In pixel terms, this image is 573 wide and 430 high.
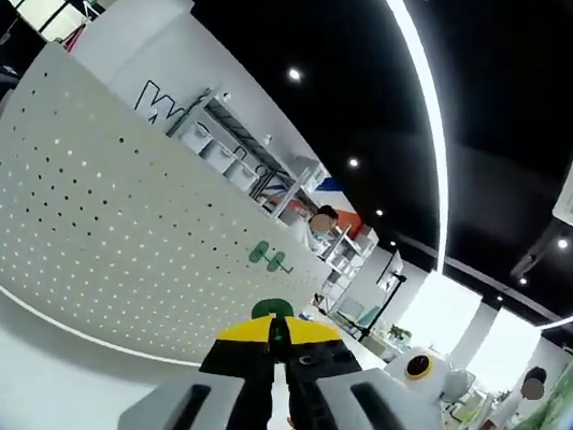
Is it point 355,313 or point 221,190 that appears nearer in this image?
point 221,190

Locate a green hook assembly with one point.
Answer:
(272, 307)

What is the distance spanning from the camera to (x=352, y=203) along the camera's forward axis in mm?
4777

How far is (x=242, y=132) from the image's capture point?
2.422 meters

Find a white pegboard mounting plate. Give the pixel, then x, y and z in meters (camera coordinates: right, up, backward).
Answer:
(109, 238), at (-0.236, -0.032, -0.235)

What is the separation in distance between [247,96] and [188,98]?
78.7 cm

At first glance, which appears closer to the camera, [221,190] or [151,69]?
[221,190]

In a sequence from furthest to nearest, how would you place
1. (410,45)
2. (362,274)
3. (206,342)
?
1. (362,274)
2. (410,45)
3. (206,342)

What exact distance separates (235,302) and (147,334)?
0.607 ft

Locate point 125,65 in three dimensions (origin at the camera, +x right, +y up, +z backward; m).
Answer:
(-1.627, 1.535, -1.494)

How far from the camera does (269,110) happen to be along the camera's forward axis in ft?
9.519

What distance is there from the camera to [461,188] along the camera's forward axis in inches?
97.67

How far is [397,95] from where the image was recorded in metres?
2.039

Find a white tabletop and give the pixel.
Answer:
[23, 367]

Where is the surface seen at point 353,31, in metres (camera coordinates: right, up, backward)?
(0.684, 1.784, -1.619)

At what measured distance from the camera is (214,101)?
194.7cm

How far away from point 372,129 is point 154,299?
10.341 feet

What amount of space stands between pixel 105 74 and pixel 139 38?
0.499 m

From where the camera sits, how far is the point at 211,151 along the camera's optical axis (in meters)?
2.103

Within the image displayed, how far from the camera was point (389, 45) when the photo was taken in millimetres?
1535
